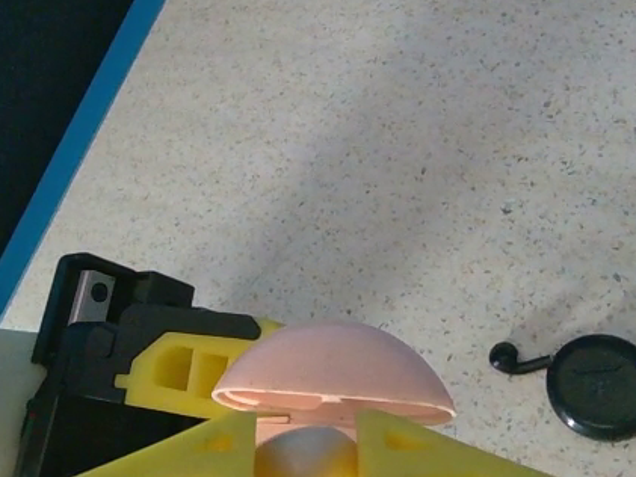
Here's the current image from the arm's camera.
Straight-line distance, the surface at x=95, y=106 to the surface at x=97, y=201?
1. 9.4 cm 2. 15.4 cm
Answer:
2.
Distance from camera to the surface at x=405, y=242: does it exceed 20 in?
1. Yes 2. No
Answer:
2.
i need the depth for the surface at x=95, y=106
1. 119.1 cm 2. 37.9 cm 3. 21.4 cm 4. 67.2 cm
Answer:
4.
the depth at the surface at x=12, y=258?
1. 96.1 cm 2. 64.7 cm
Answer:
2.
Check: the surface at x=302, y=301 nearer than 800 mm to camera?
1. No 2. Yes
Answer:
2.
